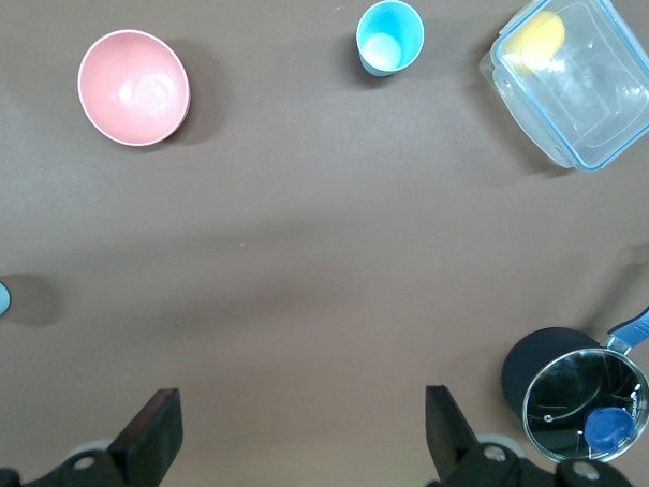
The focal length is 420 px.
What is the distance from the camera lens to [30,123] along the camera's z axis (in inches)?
22.13

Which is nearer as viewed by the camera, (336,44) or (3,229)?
(336,44)

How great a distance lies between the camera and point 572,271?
0.588 m

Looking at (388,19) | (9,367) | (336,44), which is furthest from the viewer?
(9,367)

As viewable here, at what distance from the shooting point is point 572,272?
588 mm

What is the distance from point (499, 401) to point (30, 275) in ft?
2.359

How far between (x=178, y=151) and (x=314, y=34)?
0.238 metres

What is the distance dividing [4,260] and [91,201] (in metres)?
0.158

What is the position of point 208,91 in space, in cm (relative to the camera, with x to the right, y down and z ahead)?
(-15.4, -20.2, 55.0)

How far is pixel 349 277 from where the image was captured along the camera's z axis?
59.4cm

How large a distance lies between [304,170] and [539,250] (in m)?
0.352

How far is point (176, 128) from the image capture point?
1.717 feet

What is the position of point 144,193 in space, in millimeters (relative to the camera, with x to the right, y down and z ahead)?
(-249, -69, 577)

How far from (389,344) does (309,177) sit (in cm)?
27.1

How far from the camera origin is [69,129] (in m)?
0.562

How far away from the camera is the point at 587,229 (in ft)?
1.889

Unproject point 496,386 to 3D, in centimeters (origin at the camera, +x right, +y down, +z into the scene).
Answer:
(26.1, 21.8, 62.4)

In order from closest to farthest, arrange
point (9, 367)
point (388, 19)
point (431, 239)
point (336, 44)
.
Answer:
point (388, 19)
point (336, 44)
point (431, 239)
point (9, 367)

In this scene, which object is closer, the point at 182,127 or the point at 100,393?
the point at 182,127

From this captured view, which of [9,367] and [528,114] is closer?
[528,114]

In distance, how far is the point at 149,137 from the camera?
1.785ft

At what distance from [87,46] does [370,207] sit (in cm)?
42.9

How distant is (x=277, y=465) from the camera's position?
2.144ft
